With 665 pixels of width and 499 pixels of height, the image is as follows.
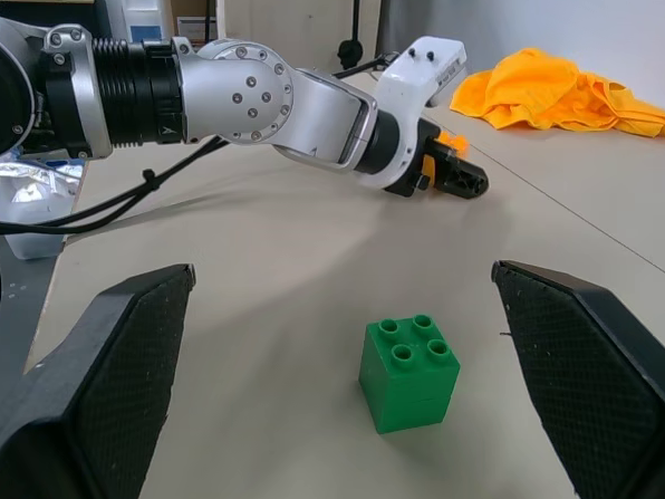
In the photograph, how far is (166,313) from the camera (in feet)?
0.275

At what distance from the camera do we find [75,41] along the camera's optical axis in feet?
0.711

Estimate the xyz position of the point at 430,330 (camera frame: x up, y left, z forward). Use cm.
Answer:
(-3.6, -4.3, 19.4)

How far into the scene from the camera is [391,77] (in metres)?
0.330

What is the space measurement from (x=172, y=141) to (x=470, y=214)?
0.771 ft

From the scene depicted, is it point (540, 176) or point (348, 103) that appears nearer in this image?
point (348, 103)

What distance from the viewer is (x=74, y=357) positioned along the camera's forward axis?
61 mm

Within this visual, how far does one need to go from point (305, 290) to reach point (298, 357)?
5.3 cm

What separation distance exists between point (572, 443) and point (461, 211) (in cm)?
30.5

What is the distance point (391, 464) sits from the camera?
18.0 centimetres

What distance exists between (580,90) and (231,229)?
54.1 centimetres

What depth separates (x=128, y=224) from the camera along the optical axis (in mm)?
316

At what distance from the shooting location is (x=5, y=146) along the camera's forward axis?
0.675 feet

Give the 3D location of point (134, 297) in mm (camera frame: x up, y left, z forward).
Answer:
(-8, 34, 74)

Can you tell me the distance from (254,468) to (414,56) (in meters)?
0.297

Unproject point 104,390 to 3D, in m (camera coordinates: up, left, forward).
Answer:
(-0.020, 0.032, 0.061)

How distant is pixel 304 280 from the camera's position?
27.7 cm

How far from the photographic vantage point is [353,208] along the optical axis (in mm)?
355

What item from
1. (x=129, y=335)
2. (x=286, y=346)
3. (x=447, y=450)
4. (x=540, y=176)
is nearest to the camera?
(x=129, y=335)

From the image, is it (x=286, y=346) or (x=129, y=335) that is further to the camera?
(x=286, y=346)

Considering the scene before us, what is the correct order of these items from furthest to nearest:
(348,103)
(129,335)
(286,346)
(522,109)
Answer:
(522,109) → (348,103) → (286,346) → (129,335)

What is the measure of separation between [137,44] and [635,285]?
1.126ft

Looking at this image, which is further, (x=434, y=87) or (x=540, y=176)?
(x=540, y=176)
